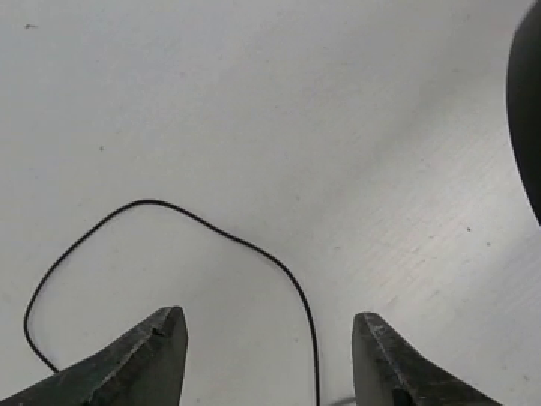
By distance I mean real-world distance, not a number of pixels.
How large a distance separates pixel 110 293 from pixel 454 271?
209mm

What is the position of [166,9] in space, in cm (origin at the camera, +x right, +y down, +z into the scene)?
(-6.9, -12.8, 40.8)

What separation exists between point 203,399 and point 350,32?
23.5 cm

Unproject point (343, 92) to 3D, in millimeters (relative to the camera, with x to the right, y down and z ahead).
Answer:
(44, -65, 356)

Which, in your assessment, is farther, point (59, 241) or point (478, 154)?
point (59, 241)

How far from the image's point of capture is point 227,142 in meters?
0.371

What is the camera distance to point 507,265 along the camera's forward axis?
0.306 metres

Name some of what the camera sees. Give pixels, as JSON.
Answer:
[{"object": "thin black cord", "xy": [212, 224]}]

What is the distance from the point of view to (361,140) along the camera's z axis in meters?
0.346

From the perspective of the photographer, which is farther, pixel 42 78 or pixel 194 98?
pixel 42 78

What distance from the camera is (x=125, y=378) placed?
0.099m

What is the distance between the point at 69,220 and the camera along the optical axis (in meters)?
0.393

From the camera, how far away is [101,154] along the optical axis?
1.304 ft

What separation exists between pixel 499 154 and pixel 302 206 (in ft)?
0.370

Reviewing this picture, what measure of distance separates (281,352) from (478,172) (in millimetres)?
148

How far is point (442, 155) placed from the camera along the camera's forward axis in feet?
1.082

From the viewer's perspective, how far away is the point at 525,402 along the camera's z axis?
0.287m

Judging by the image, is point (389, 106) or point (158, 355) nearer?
point (158, 355)
